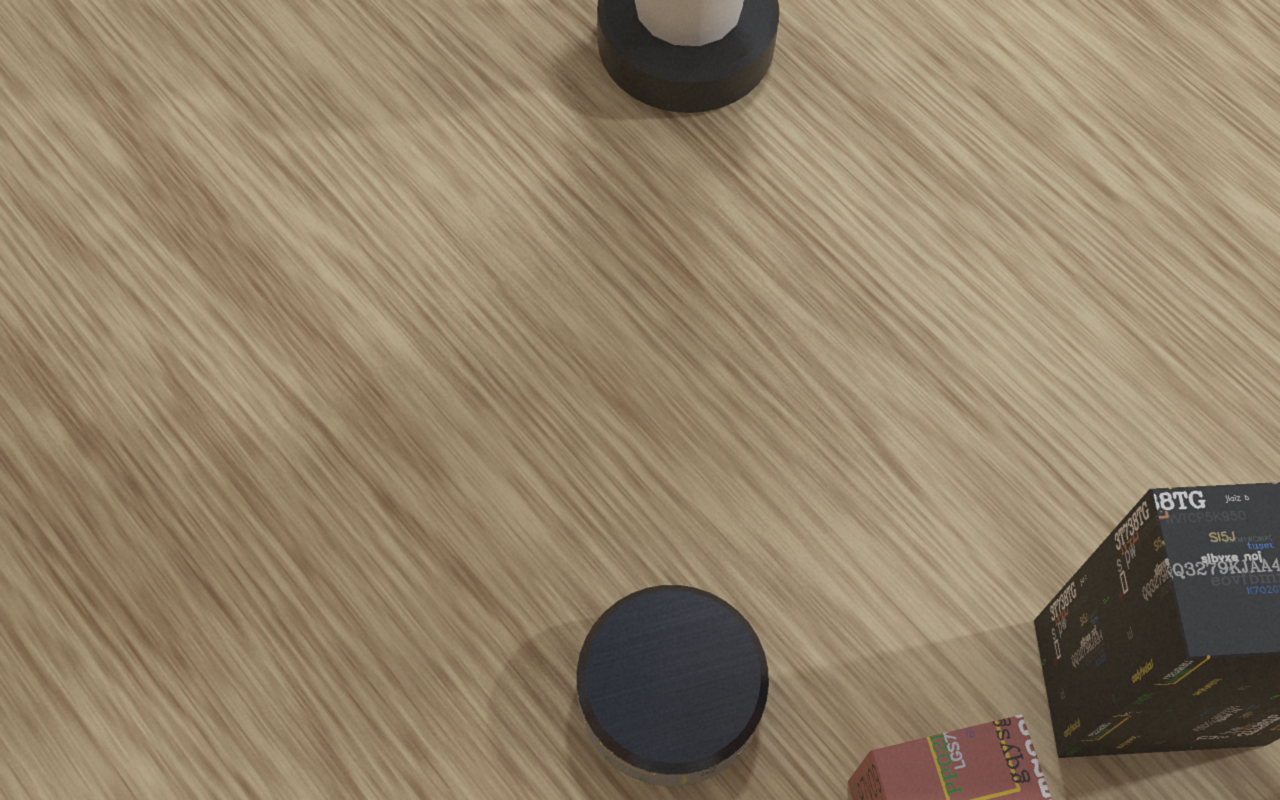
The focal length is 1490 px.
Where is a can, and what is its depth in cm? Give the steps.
Location: (671, 684)
Edge pixels: (672, 585), (672, 785)
Size in pixels = 785 - 585 = 200 px
Actual size ~ 8.7 cm
Distance from the camera = focal length * actual size / size in pixels = 1490 * 8.7 / 200 = 64.8 cm
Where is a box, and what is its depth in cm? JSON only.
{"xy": [1171, 628], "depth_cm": 53.5}
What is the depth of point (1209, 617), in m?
0.528
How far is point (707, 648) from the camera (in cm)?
65.7
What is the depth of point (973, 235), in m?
0.791
